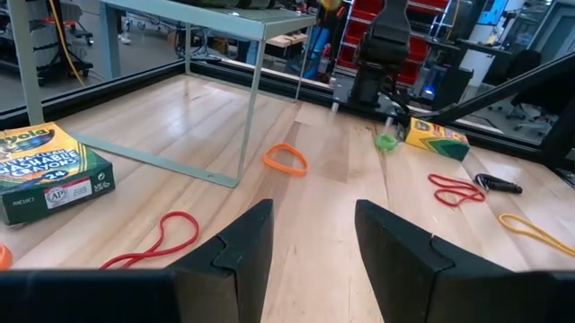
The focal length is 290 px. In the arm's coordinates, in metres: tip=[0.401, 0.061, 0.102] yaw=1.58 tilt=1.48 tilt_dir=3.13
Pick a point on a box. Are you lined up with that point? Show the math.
Box: at (55, 173)
Spot straight below the gripper: below the picture
Error right in the picture: about -0.178 m
Error up in the picture: about 0.101 m
Picture right, in the arm's axes = (cos(yaw), sin(yaw)) = (cos(1.58), sin(1.58)) = (-0.009, 1.000)
Picture up, in the arm's axes = (-sin(yaw), cos(yaw)) = (-1.000, -0.009)
Move = error right * picture right + error up * picture up = -0.178 * (-0.009, 1.000) + 0.101 * (-1.000, -0.009) = (-0.099, -0.179) m
Goal = tip + move = (0.401, 0.061) + (-0.099, -0.179) = (0.302, -0.118) m
Length of the move = sqrt((-0.099)^2 + (-0.179)^2) = 0.205 m
Lined up (within 0.02 m)? 0.205 >= 0.02, so no
